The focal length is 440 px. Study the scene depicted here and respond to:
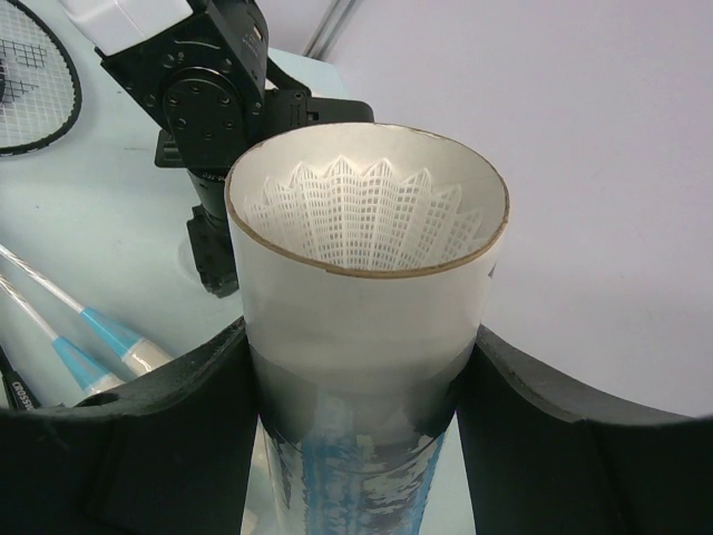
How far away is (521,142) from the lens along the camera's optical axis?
1.786 feet

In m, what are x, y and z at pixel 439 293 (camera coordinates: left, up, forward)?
(-0.015, -0.005, 0.086)

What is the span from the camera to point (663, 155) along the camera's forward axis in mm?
436

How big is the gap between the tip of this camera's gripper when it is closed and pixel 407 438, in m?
0.047

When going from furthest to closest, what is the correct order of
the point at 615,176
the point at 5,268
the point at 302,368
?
the point at 615,176 > the point at 5,268 > the point at 302,368

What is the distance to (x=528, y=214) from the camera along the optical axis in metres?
0.546

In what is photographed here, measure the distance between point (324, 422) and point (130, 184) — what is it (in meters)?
0.436

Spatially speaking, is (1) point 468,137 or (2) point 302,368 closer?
(2) point 302,368

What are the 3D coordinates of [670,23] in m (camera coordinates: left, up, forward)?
(-0.302, 0.241, 0.422)

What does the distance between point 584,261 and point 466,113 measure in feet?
0.838

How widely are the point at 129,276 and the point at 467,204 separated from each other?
0.380 m

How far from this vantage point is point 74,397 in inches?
13.02

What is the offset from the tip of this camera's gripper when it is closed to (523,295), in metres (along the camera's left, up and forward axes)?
(-0.210, -0.016, 0.413)

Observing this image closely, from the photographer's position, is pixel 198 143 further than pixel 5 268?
No

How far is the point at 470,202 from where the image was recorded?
11.4cm

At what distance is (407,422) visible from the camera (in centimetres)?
10.9

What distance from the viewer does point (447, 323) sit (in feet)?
0.307

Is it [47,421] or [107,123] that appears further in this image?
[107,123]

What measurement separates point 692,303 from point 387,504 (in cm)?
44.0

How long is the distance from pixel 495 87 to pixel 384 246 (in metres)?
0.510

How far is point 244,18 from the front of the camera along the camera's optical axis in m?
0.228

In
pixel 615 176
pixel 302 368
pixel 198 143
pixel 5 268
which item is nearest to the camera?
pixel 302 368

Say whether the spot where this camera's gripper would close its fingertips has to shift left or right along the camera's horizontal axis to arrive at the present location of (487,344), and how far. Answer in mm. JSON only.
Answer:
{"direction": "right", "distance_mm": 33}

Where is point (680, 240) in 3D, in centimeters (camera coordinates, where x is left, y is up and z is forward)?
(-31.9, 3.1, 43.2)

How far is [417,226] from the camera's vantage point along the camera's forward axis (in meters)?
0.134

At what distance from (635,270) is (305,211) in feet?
1.491

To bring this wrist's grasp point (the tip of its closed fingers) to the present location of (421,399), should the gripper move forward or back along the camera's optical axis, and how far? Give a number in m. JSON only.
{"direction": "back", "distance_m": 0.043}
